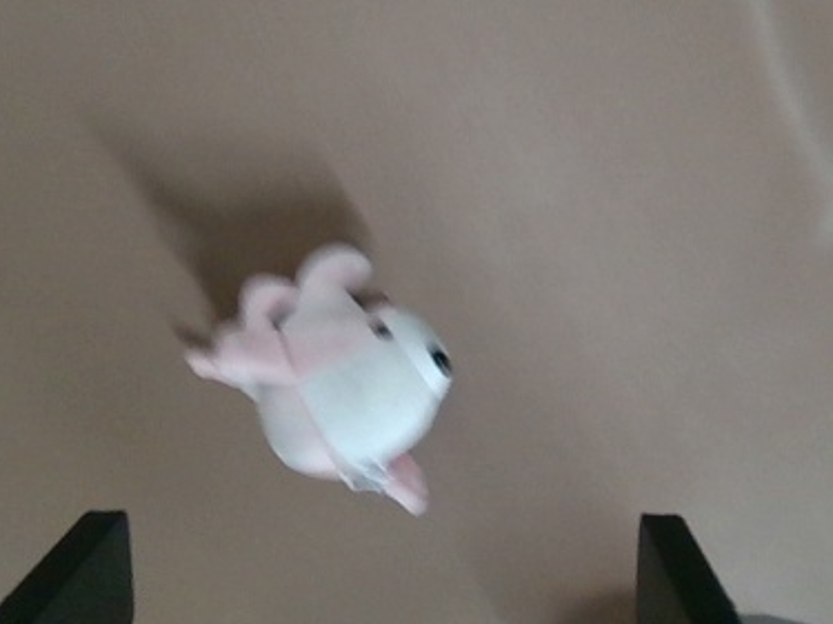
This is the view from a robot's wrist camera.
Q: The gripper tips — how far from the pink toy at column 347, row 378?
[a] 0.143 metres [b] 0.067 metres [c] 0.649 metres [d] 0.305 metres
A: [d] 0.305 metres
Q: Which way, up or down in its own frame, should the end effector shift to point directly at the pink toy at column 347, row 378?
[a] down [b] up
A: [a] down
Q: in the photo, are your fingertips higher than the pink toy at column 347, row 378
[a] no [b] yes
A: [a] no
